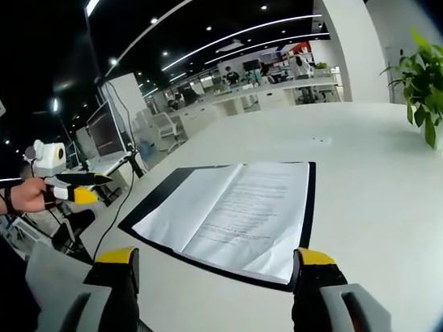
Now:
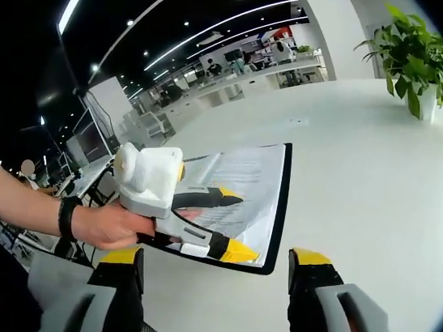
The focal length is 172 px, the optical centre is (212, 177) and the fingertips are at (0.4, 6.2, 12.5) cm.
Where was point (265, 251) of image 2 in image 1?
[290, 268]
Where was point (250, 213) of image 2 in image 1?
[277, 229]
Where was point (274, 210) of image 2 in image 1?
[300, 228]
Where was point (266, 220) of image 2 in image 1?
[293, 237]
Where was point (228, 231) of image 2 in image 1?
[254, 245]
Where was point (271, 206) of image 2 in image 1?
[298, 223]
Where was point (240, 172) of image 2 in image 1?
[265, 186]
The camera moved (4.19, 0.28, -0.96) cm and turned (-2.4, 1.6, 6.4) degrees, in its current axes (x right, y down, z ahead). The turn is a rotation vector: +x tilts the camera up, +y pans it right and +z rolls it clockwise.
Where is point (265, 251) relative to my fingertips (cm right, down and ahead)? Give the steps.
In image 1: (290, 268)
Lens distortion: too large to triangulate
Estimated depth ~ 20.4 cm
Right of the camera ~ 7.0 cm
Down from the camera ~ 9.7 cm
Offset = (right, down, depth) - fingertips = (7.0, 9.7, 20.4) - (0.4, 6.2, 12.5) = (6.6, 3.5, 7.9) cm
Would the fingertips close on that exact spot? no
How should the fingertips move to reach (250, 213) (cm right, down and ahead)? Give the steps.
In image 1: (277, 229)
Lens distortion: too large to triangulate
Estimated depth ~ 26.3 cm
Right of the camera ~ 6.2 cm
Down from the camera ~ 5.7 cm
Offset = (right, down, depth) - fingertips = (6.2, 5.7, 26.3) - (0.4, 6.2, 12.5) = (5.8, -0.5, 13.8) cm
Would the fingertips close on that exact spot? no
